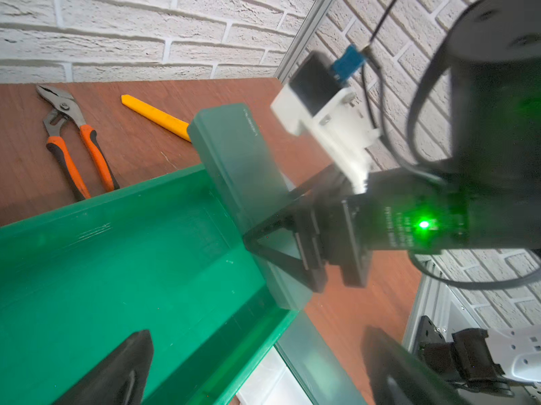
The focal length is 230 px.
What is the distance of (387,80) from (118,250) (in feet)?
2.291

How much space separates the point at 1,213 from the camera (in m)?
0.236

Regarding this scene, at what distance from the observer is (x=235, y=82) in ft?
1.989

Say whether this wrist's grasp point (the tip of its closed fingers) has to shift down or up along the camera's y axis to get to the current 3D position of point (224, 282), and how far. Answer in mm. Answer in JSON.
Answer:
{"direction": "down", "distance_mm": 58}

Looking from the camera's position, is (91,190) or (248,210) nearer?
(248,210)

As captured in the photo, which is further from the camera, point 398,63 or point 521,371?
point 398,63

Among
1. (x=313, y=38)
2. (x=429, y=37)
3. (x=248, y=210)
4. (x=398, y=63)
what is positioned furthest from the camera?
(x=313, y=38)

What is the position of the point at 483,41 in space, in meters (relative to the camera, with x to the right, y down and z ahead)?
(0.088, -0.063, 0.101)

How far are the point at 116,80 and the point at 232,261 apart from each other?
0.383 metres

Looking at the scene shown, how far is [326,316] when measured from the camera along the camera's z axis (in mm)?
402

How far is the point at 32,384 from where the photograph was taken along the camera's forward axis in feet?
0.623

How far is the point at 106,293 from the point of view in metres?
0.249

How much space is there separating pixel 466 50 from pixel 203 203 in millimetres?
339

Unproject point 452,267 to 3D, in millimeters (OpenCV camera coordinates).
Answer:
(515, 174, 667)

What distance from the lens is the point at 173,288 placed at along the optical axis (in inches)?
11.36

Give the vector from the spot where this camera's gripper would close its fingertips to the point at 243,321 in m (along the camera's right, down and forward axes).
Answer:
(-0.034, 0.104, 0.220)

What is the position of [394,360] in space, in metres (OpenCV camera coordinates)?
(0.041, 0.049, 0.076)

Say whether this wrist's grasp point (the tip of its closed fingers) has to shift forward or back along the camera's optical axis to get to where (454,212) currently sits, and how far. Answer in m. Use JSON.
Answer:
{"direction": "forward", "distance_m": 0.053}

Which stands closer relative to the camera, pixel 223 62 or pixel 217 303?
pixel 217 303

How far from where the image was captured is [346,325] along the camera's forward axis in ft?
1.366

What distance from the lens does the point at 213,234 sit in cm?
35.4

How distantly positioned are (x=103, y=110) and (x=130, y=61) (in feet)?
0.364

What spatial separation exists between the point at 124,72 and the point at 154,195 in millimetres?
278

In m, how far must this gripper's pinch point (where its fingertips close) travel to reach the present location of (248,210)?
0.140

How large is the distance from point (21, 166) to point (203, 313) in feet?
0.939

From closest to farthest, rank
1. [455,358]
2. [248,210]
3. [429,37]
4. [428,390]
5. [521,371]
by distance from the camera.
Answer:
[428,390] → [248,210] → [521,371] → [455,358] → [429,37]

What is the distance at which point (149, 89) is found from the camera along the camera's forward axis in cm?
44.2
